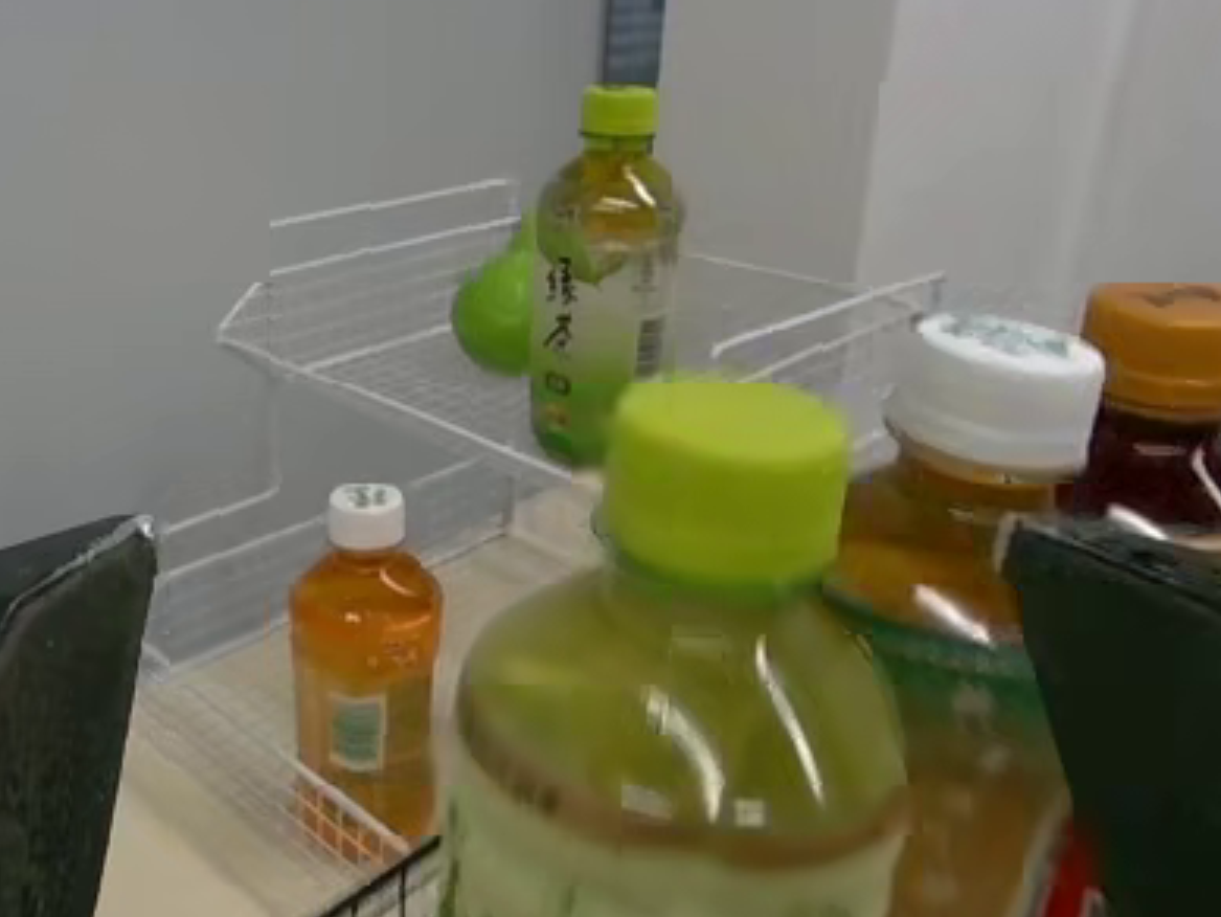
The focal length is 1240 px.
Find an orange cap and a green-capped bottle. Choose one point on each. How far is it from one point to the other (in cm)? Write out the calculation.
Orange cap: pixel (1178, 340), depth ≈ 21.5 cm
Green-capped bottle: pixel (676, 748), depth ≈ 14.7 cm
Difference across the image ≈ 11.3 cm
Depth difference = 21.5 - 14.7 = 6.8 cm
Total distance = √(difference across the image² + depth difference²) = √(11.3² + 6.8²) = 13.2 cm
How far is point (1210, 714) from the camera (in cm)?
7.5
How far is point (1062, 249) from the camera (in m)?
1.158
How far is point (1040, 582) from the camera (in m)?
0.097
